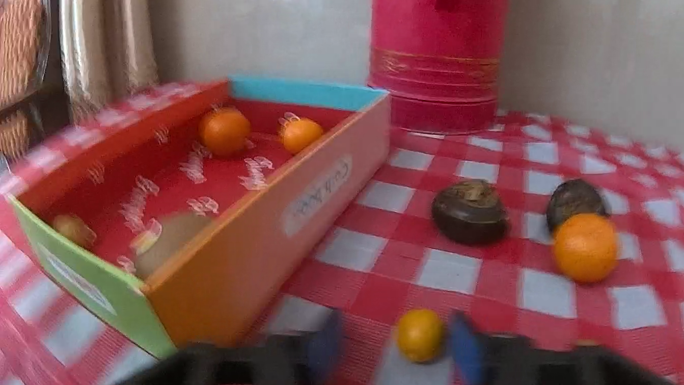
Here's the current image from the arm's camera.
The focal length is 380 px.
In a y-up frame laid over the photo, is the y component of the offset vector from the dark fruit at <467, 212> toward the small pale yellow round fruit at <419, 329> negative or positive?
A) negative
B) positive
A) negative
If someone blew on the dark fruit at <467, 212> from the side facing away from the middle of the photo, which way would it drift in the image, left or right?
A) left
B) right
A) left
